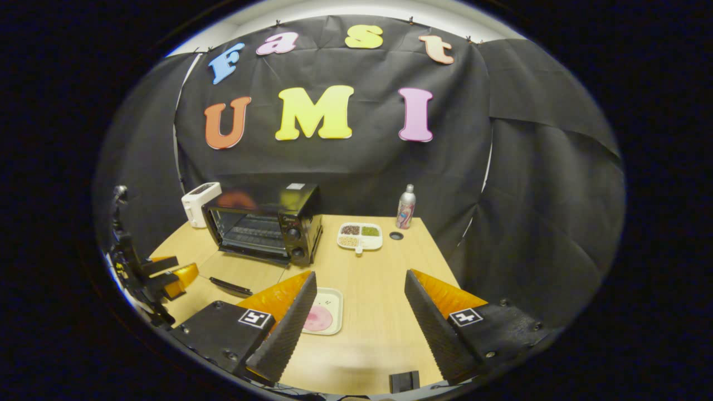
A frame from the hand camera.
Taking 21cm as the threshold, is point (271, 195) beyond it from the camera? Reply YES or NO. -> YES
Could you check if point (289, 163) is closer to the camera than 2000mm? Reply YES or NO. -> YES
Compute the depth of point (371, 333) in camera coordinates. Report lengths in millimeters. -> 277mm
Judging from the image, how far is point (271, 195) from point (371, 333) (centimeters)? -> 50.1cm
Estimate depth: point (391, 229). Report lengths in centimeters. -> 69.4cm
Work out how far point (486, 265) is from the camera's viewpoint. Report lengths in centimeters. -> 70.3cm
